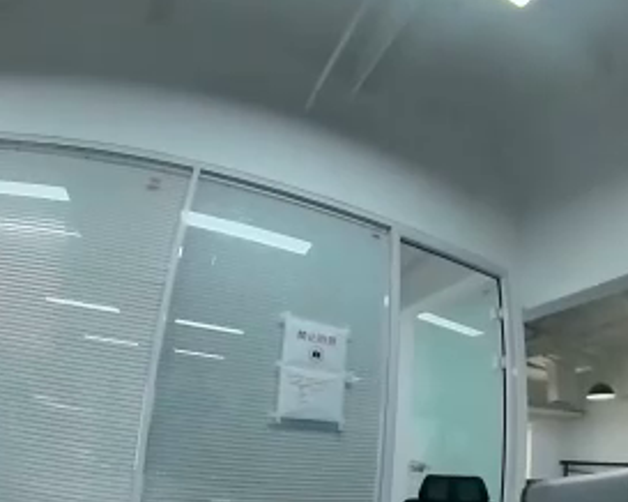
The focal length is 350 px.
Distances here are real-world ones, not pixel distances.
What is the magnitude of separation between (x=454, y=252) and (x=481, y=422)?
109.4 cm

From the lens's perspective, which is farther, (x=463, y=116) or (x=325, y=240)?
(x=463, y=116)

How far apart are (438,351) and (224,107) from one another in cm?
189.8

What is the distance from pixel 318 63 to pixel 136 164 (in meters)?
1.467

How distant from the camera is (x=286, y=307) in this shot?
161.5 cm

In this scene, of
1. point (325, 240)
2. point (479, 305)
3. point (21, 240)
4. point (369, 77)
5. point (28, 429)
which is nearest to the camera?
point (28, 429)

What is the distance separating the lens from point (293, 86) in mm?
2322

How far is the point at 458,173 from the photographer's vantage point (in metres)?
2.566

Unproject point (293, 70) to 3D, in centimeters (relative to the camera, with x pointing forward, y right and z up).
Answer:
(238.8, -13.2, 123.7)

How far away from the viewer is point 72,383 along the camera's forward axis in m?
1.132

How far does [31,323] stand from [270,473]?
120.3 cm

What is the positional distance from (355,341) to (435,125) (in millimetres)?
1885

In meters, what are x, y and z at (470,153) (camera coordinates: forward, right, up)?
(2.731, 1.218, 0.818)

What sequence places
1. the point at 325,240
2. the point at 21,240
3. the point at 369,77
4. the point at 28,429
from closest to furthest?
the point at 28,429, the point at 21,240, the point at 325,240, the point at 369,77

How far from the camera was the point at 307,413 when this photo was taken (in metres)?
1.414

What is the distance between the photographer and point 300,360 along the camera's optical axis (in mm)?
1517

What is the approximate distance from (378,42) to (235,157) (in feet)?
3.823

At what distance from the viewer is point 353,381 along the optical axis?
1.569m

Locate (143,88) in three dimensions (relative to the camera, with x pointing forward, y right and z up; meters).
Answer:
(1.939, -0.956, 0.988)

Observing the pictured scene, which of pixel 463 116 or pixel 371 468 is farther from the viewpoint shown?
pixel 463 116

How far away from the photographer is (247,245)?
169.0cm

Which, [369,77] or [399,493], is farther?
[369,77]

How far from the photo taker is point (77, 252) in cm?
138.5
